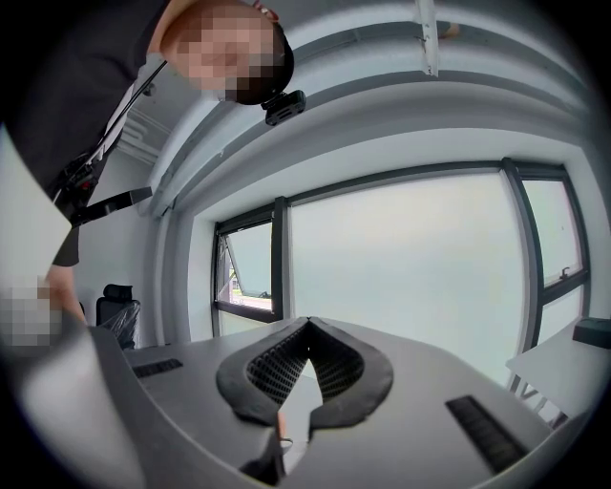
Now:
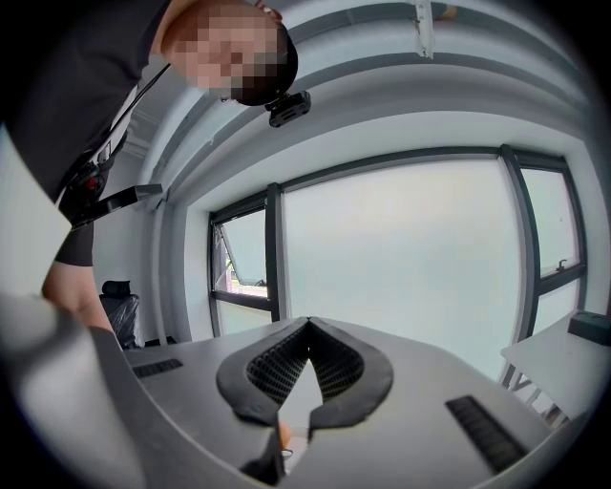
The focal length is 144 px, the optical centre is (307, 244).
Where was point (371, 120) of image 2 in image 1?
[379, 138]
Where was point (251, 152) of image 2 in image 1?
[260, 165]
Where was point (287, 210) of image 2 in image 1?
[294, 223]
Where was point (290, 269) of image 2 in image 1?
[296, 282]
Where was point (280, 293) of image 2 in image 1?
[284, 305]
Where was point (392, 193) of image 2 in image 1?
[398, 208]
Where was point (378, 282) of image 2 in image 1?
[384, 296]
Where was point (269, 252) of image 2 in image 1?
[275, 265]
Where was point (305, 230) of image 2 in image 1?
[312, 244]
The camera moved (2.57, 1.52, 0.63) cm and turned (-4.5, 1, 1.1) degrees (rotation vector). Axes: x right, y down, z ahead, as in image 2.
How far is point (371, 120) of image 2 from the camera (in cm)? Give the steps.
Match in image 1: (379, 138)
Lens distortion: too large to triangulate
Estimated depth ≈ 47.1 cm
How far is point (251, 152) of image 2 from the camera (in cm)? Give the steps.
Match in image 1: (260, 165)
Lens distortion: too large to triangulate
Estimated depth ≈ 76.7 cm
